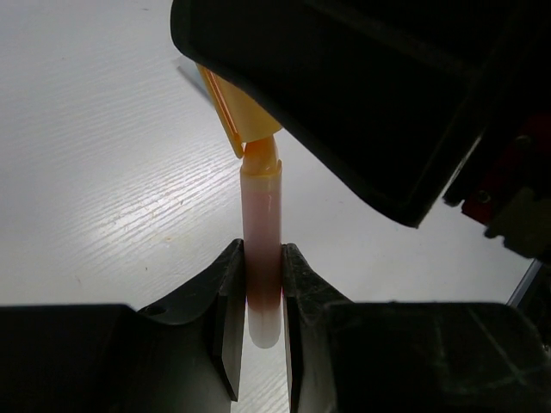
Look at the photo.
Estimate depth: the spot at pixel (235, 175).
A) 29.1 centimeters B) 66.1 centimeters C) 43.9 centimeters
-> A
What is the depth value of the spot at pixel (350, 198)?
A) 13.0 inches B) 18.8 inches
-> A
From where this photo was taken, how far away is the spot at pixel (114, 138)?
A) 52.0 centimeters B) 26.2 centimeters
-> B
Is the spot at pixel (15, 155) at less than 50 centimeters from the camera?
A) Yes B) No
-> A
